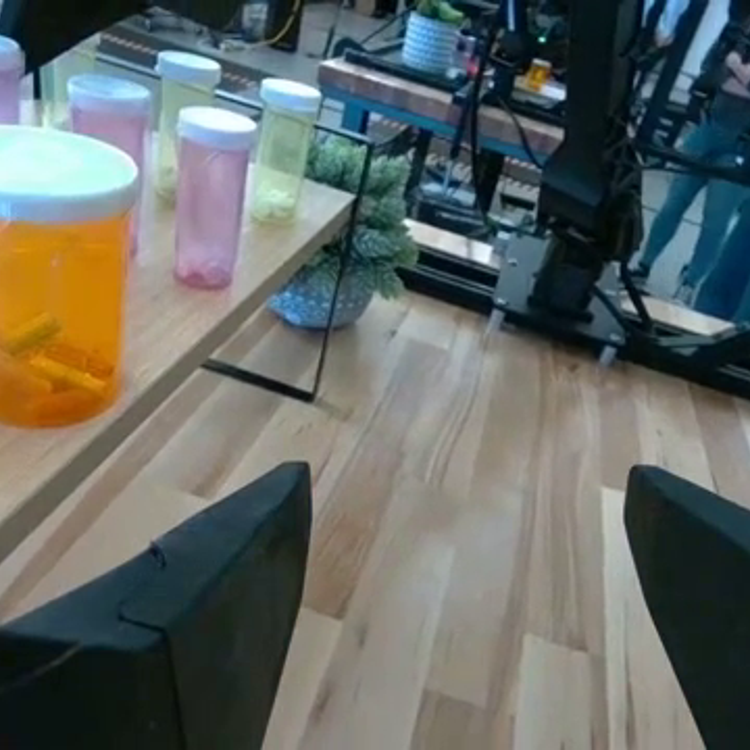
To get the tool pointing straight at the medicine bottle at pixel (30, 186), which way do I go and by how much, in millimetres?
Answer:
95 millimeters to the left and 46 millimeters up
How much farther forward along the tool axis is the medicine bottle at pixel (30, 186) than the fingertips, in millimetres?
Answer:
54 millimeters
